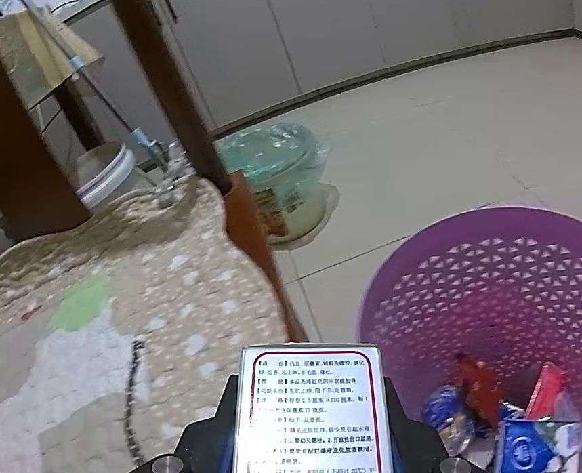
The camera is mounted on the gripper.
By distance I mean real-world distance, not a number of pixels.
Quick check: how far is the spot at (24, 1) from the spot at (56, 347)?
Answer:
978mm
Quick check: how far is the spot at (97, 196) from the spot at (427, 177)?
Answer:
832mm
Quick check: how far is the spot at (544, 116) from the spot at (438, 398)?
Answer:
1195mm
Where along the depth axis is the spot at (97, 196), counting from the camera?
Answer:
895mm
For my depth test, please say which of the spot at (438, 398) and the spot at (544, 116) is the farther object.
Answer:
the spot at (544, 116)
